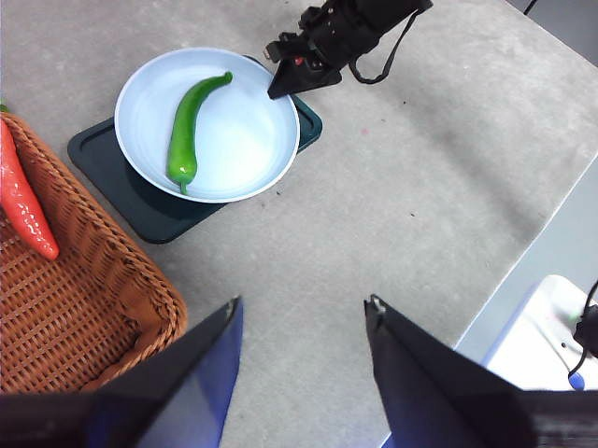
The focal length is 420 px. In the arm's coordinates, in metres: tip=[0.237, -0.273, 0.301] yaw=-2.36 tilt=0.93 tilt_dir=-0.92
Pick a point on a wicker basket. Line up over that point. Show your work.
Wicker basket: at (86, 315)
Spot straight below the gripper: (248, 425)
Offset right in the image ≈ -0.151 m
Offset up in the image ≈ 0.085 m
Image right, in the arm's axes = (cos(yaw), sin(yaw)) = (cos(-2.36), sin(-2.36)) = (-0.710, -0.704)
Image up, in the arm's axes = (-sin(yaw), cos(yaw)) = (0.704, -0.710)
Move = offset right × image right + offset up × image up = -0.151 × (-0.710, -0.704) + 0.085 × (0.704, -0.710) = (0.167, 0.046) m
New position = tip + move = (0.237, -0.273) + (0.167, 0.046) = (0.404, -0.227) m
Distance to move = √(0.167² + 0.046²) = 0.173 m
Lined up already (within 0.02 m)? 0.173 ≥ 0.02, so no
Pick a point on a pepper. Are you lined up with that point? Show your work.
Pepper: at (181, 167)
Spot straight below the gripper: (248, 425)
Offset right in the image ≈ -0.089 m
Offset up in the image ≈ 0.238 m
Image right, in the arm's axes = (cos(yaw), sin(yaw)) = (cos(-2.36), sin(-2.36)) = (-0.710, -0.704)
Image up, in the arm's axes = (-sin(yaw), cos(yaw)) = (0.704, -0.710)
Move = offset right × image right + offset up × image up = -0.089 × (-0.710, -0.704) + 0.238 × (0.704, -0.710) = (0.231, -0.106) m
New position = tip + move = (0.237, -0.273) + (0.231, -0.106) = (0.468, -0.379) m
Distance to move = √(0.231² + (-0.106)²) = 0.254 m
Lined up (within 0.02 m)? 0.254 ≥ 0.02, so no
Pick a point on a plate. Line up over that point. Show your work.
Plate: at (248, 131)
Spot straight below the gripper: (248, 425)
Offset right in the image ≈ -0.025 m
Offset up in the image ≈ 0.327 m
Image right, in the arm's axes = (cos(yaw), sin(yaw)) = (cos(-2.36), sin(-2.36)) = (-0.710, -0.704)
Image up, in the arm's axes = (-sin(yaw), cos(yaw)) = (0.704, -0.710)
Move = offset right × image right + offset up × image up = -0.025 × (-0.710, -0.704) + 0.327 × (0.704, -0.710) = (0.248, -0.215) m
New position = tip + move = (0.237, -0.273) + (0.248, -0.215) = (0.485, -0.488) m
Distance to move = √(0.248² + (-0.215)²) = 0.328 m
Lined up already (within 0.02 m)? 0.328 ≥ 0.02, so no
